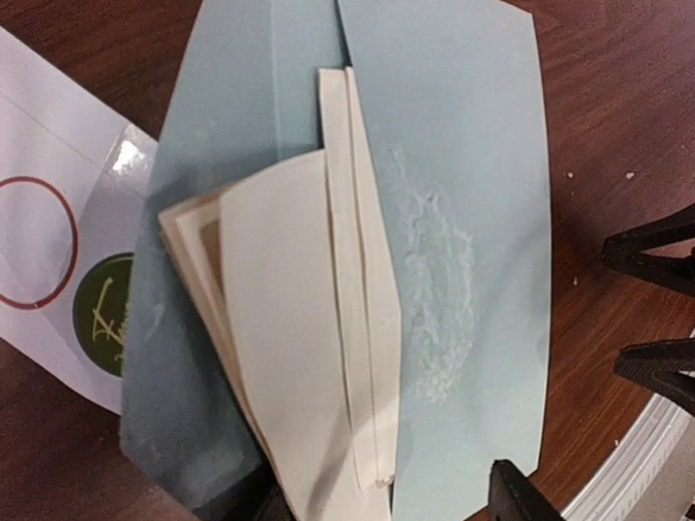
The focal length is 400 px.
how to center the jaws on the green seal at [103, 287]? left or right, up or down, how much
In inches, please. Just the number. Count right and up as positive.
-2.9, +1.9
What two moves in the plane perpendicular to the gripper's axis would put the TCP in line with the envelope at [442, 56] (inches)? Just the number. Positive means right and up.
+0.6, +4.1
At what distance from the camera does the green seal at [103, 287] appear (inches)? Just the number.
3.3
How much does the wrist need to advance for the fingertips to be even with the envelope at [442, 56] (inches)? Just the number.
3.1
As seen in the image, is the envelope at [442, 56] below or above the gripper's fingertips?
above
